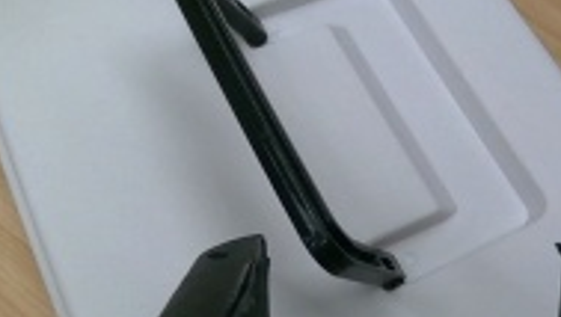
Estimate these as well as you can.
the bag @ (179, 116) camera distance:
Not in this picture
distance from camera to the thin black handle @ (262, 125):
0.160 metres
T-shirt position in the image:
T-shirt not found
